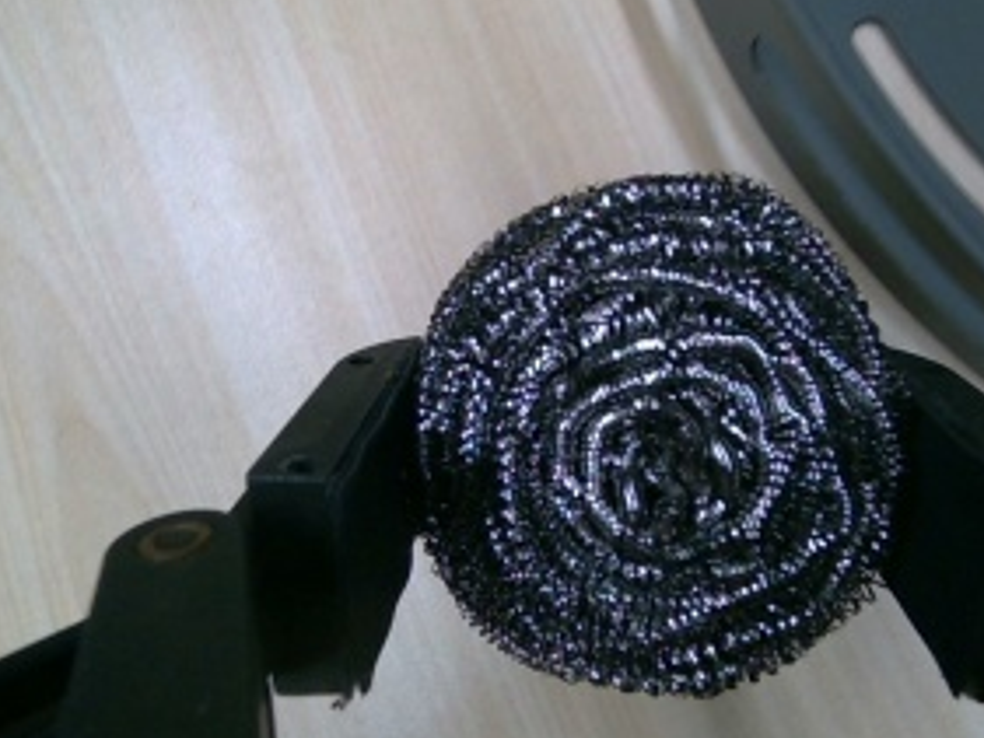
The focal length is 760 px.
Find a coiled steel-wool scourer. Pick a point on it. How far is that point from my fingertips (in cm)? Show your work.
Where the fingertips would meet: at (619, 379), depth ≈ 11.2 cm
Coiled steel-wool scourer: at (660, 456), depth ≈ 6.8 cm
Forward = object depth - fingertip depth = 6.8 - 11.2 = -4.4 cm
Right of the fingertips ≈ 0.0 cm
Down from the fingertips ≈ 0.4 cm
Total distance = √(forward² + right² + down²) = √((-4.4)² + 0.0² + 0.4²) = 4.4 cm
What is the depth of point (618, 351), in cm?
6.9
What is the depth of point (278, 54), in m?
0.171
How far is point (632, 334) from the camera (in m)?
0.069
